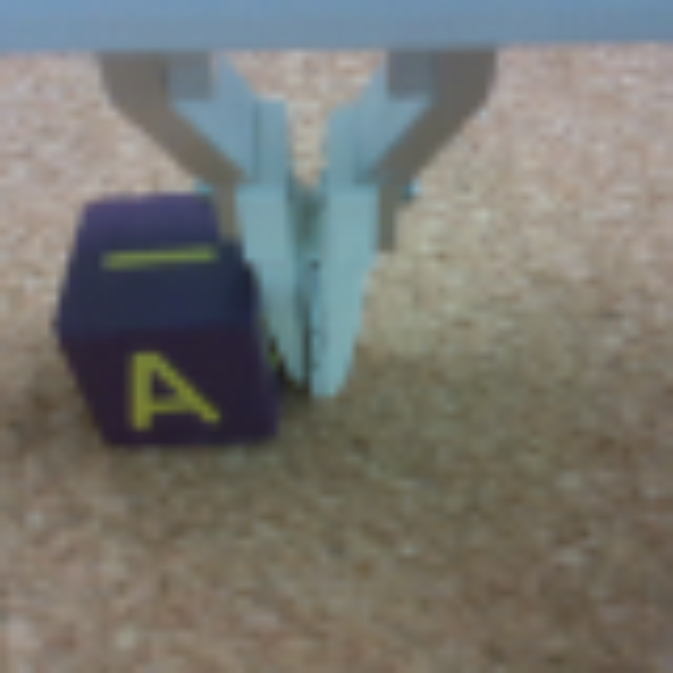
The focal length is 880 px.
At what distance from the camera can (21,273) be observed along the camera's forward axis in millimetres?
205

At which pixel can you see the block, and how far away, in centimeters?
[155,340], 14.7 centimeters

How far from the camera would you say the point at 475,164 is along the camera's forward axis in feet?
0.769

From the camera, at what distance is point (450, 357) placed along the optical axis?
190mm

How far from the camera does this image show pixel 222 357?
0.506 feet

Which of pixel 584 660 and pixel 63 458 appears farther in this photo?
pixel 63 458

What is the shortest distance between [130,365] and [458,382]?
2.75 inches

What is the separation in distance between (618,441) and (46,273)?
0.131m

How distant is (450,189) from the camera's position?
0.227 meters

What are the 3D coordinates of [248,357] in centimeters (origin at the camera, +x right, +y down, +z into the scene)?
(-1.6, 0.4, 16.0)

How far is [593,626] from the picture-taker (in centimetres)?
15.1

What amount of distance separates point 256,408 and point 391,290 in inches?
2.10

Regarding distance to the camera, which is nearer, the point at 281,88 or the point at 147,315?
the point at 147,315

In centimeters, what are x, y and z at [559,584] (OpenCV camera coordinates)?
(3.9, 4.4, 15.6)

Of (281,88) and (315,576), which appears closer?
(315,576)

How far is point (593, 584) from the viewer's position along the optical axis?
0.512ft

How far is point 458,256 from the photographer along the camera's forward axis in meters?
0.211

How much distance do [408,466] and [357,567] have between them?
0.023 m
